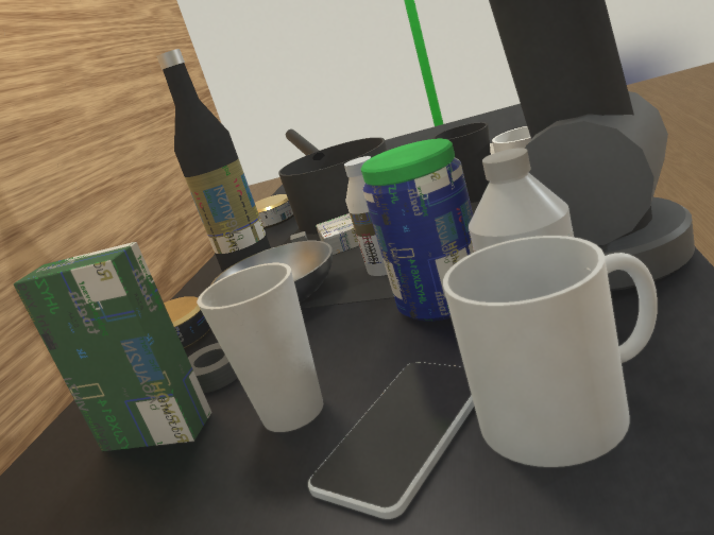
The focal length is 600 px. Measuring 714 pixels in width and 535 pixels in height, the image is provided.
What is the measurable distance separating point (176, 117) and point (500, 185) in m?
0.487

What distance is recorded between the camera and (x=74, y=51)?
1.000 meters

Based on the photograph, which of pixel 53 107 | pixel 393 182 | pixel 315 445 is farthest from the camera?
pixel 53 107

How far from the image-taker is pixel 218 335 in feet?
1.383

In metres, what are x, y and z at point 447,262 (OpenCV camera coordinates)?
(0.077, -0.004, 0.515)

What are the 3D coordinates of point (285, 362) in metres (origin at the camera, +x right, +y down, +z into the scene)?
(-0.051, 0.068, 0.426)

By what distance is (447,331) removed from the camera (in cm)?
52.1

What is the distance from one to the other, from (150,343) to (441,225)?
0.251 metres

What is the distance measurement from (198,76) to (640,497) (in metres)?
1.370

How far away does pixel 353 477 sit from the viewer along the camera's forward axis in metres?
0.371

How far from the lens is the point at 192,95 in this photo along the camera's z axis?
74.4 cm

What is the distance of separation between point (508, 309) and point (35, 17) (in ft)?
3.102

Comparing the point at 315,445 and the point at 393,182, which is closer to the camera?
the point at 315,445

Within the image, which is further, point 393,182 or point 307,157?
point 307,157

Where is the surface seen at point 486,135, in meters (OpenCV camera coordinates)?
(0.167, -0.172, 0.791)

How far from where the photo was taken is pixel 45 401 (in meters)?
0.794

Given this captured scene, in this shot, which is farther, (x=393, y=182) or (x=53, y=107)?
(x=53, y=107)

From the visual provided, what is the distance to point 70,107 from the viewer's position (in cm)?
96.2

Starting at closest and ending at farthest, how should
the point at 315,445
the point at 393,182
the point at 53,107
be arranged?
the point at 315,445, the point at 393,182, the point at 53,107

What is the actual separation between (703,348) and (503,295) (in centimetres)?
13.6

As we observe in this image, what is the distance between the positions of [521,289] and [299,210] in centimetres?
54.4

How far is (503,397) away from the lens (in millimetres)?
341

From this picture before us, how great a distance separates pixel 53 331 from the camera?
0.450m
